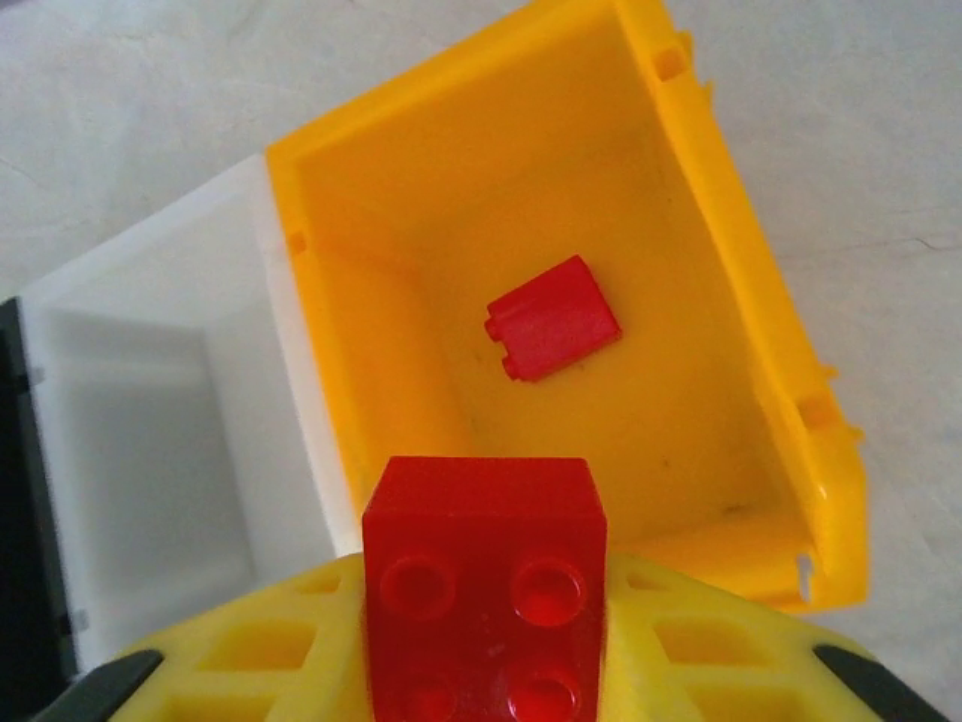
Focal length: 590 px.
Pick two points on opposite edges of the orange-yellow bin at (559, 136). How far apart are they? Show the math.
True size: about 12.0 cm
Opposite edges: (341, 450), (776, 267)
Size in the image = sqrt((776 - 341)^2 + (450 - 267)^2) = 472 px
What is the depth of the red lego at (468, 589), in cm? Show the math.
True size: about 3.1 cm
Opposite edges: (367, 589), (603, 589)
Size in the image = 603 - 367 = 236 px
Depth = focal length * true size / size in the image = 590 * 3.1 / 236 = 7.8 cm
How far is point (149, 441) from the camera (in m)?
0.245
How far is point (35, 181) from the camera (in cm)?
34.4
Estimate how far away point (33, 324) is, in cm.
22.1
